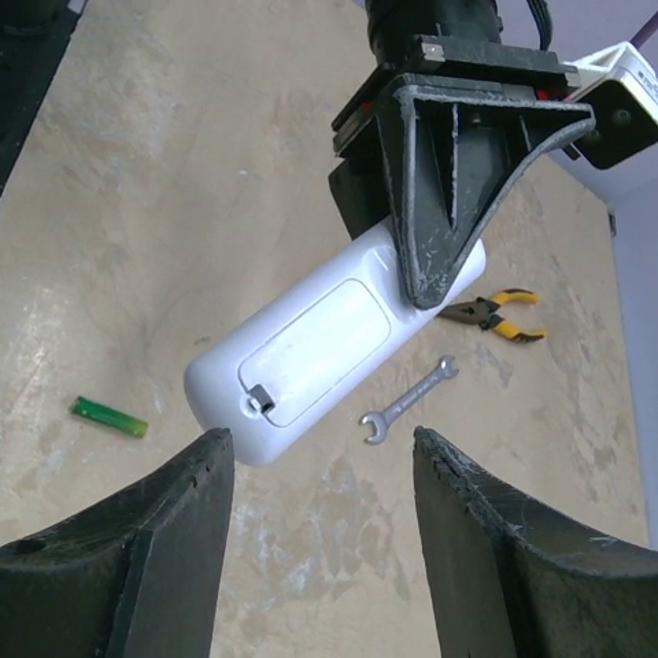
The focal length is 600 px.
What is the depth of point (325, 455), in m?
0.429
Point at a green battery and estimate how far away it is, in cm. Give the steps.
Pixel: (96, 411)
Edges: (73, 403), (145, 430)
Size in the image = √((145 − 73)² + (430 − 403)²) = 77 px
Actual size ≈ 4.3 cm
Depth = focal length × actual size ÷ size in the image = 600 × 4.3 ÷ 77 = 33.5 cm
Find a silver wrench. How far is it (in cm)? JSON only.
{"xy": [443, 373], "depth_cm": 53.1}
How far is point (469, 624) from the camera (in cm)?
8.8
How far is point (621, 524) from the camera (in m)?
0.644
